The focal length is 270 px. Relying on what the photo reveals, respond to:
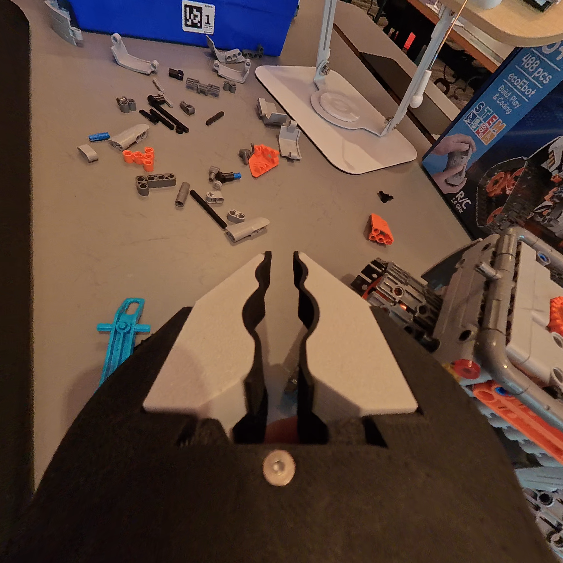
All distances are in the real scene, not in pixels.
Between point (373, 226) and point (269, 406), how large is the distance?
0.192m

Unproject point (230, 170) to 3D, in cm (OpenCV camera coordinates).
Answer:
(-5.1, -11.1, 27.0)

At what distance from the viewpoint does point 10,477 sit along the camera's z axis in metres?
0.119

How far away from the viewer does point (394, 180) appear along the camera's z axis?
347 mm

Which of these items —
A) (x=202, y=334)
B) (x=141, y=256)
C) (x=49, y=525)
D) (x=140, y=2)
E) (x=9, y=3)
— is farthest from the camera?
(x=140, y=2)

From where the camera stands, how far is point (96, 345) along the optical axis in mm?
164

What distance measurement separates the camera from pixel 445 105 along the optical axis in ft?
1.741

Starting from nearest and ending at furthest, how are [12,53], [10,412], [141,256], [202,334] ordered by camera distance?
[202,334] < [10,412] < [141,256] < [12,53]

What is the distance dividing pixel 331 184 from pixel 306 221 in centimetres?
7.2

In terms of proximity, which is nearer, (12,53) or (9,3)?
(12,53)

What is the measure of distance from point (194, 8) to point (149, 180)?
270 mm

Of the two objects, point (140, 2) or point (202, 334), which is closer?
point (202, 334)

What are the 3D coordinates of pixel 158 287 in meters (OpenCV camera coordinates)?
(-0.087, 0.004, 0.191)

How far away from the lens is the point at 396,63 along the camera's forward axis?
0.570 m

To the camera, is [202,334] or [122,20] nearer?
[202,334]

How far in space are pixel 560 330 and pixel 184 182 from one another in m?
0.260

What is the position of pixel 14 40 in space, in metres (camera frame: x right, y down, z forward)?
(-0.245, -0.221, 0.248)

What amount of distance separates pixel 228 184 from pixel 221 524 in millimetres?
257

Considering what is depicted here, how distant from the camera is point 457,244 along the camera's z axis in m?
0.316

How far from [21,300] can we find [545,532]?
0.991 ft

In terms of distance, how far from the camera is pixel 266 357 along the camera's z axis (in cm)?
18.9

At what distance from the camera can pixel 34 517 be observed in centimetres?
4.7

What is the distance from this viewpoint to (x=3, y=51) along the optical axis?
23.4cm
